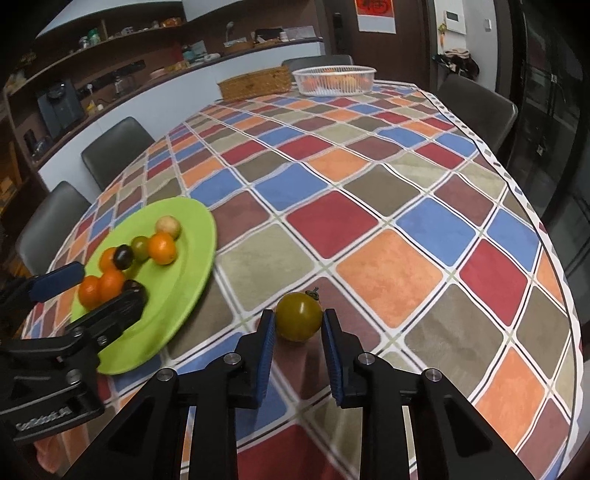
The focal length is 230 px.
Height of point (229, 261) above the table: 0.0cm
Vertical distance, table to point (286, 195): 0.0cm
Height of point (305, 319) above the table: 3.7cm
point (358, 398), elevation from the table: 6.4cm
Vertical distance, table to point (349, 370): 6.1cm
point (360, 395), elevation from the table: 6.5cm
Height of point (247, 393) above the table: 7.2cm
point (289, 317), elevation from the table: 3.9cm
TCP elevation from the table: 2.6cm
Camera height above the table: 14.9cm
